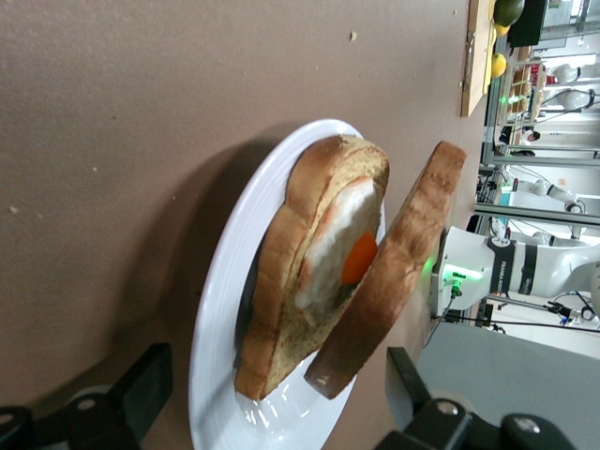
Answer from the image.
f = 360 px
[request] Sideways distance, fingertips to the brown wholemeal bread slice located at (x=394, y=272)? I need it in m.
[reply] 0.048m to the right
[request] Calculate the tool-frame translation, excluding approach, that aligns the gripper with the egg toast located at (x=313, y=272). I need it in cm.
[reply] 1.6cm to the right, 3.9cm up
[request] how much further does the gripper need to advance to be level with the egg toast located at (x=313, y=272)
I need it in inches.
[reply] 0.8in
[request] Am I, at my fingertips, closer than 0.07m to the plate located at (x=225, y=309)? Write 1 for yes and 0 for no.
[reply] 1
